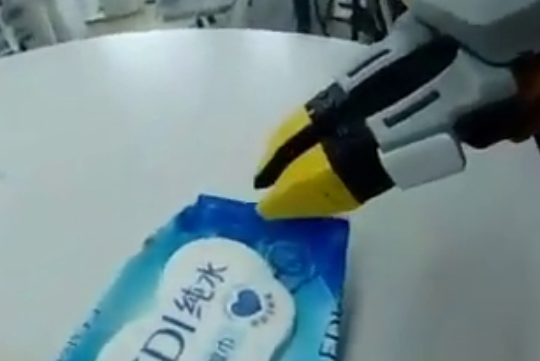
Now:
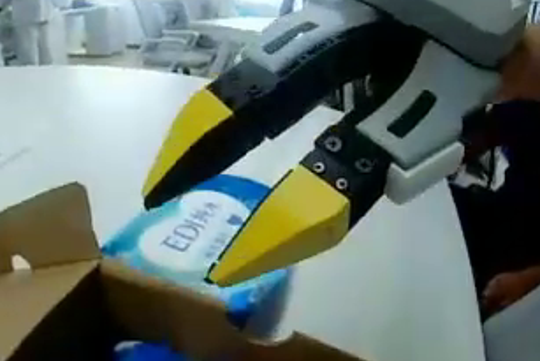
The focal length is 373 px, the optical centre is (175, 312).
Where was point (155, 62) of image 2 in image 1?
[176, 15]
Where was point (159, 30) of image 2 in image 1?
out of view
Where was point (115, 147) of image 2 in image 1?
[99, 152]
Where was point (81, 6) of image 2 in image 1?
out of view
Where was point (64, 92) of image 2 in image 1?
[51, 80]
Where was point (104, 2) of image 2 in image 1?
out of view
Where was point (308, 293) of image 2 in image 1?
out of view
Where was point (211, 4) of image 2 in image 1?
out of view
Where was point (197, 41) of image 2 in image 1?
out of view
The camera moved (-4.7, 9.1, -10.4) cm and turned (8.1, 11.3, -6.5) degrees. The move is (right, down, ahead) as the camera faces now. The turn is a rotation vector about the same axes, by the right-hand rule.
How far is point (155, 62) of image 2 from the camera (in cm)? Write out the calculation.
Match in image 1: (176, 15)
Lens distortion: too large to triangulate
Depth ≈ 229.5 cm
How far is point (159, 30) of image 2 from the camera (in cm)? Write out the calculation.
Match in image 1: out of view, so can't triangulate
Depth ≈ 231.2 cm
